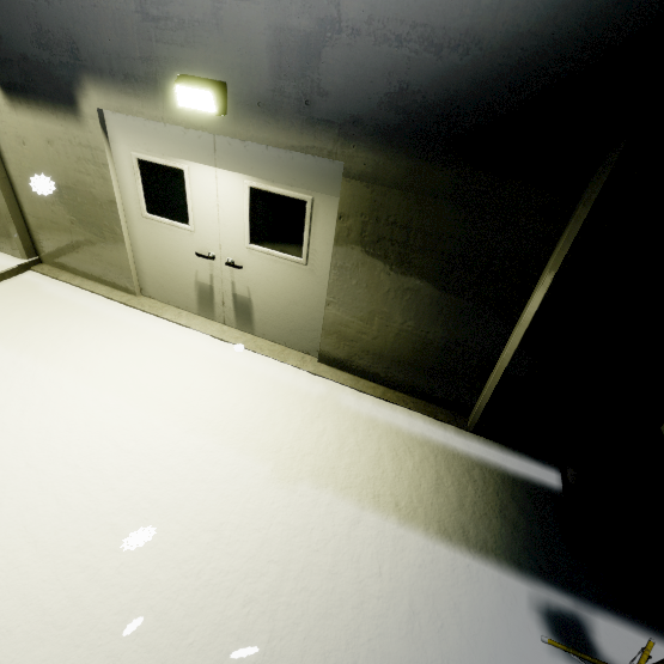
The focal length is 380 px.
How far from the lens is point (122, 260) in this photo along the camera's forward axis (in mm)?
5464

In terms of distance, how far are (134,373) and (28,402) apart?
1.05 meters

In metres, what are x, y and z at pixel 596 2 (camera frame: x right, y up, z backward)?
(1.70, 2.12, -2.53)

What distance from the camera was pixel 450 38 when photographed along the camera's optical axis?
288 centimetres

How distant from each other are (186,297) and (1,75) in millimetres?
3301

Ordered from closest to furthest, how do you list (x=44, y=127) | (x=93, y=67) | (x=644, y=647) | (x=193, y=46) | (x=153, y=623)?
(x=153, y=623)
(x=644, y=647)
(x=193, y=46)
(x=93, y=67)
(x=44, y=127)

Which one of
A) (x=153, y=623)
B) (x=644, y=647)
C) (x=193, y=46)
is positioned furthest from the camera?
(x=193, y=46)

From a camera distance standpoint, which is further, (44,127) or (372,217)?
(44,127)

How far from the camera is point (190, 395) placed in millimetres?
4387

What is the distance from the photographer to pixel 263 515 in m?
3.38

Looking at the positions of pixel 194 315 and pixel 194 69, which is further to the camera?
pixel 194 315

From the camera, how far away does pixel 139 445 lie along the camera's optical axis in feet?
12.4

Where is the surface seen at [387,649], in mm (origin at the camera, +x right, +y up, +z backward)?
(393, -2275, -2718)

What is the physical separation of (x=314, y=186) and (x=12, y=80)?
3973 millimetres

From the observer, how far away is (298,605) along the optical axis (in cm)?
286

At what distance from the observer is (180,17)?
11.5 feet

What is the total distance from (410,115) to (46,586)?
4.62 metres

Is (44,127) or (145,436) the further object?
(44,127)

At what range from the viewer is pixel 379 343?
4556mm

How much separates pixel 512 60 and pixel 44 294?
636 centimetres

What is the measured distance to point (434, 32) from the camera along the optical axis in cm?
290

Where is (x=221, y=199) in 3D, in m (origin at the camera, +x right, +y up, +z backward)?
(-1.27, 1.53, -4.42)

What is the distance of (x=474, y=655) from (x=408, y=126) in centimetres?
413
